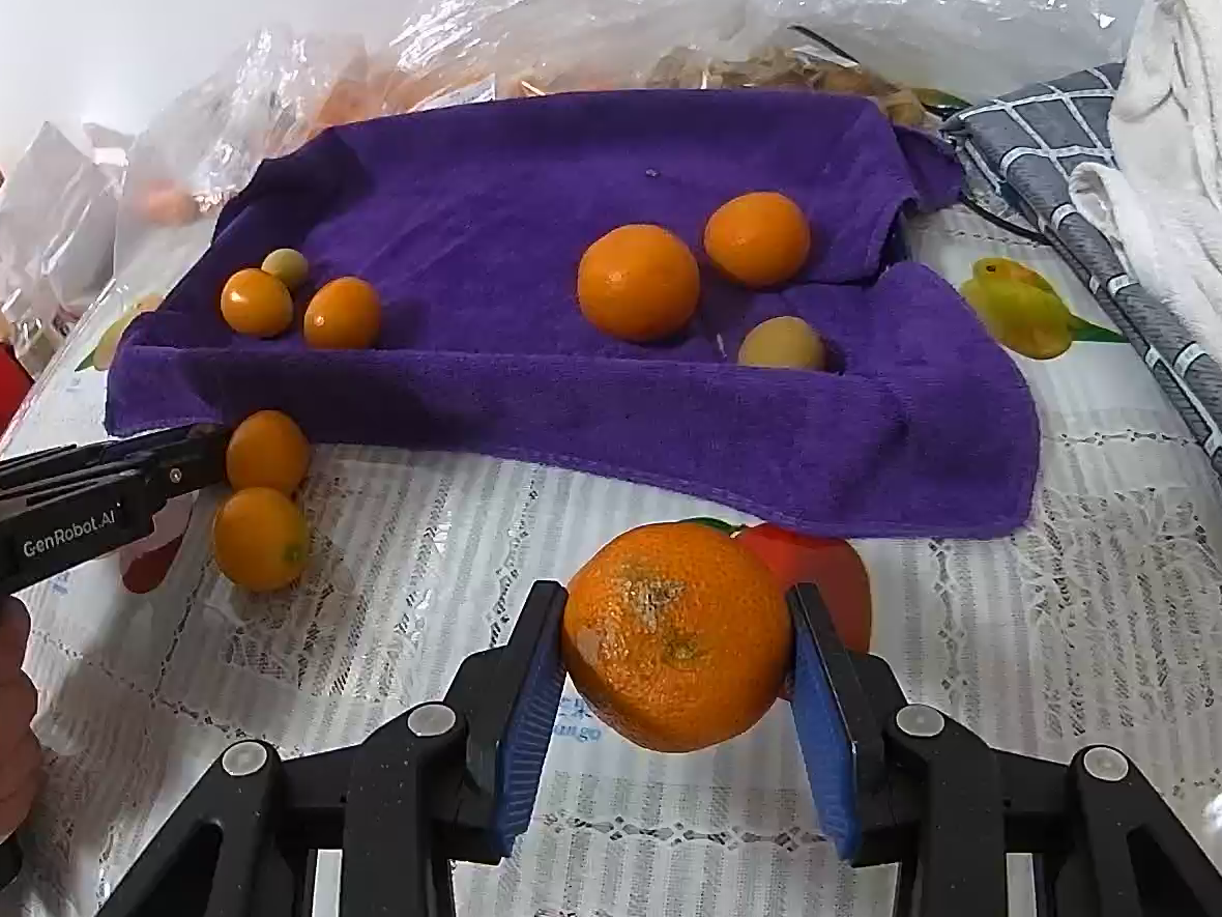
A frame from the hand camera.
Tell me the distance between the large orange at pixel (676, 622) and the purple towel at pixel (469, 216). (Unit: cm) Just about 26.1 cm.
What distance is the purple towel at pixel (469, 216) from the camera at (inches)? The depth is 11.6 in.
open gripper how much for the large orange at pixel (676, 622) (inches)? 1.6 in
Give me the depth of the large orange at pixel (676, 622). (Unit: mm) The camera is 98 mm from the large orange at pixel (676, 622).
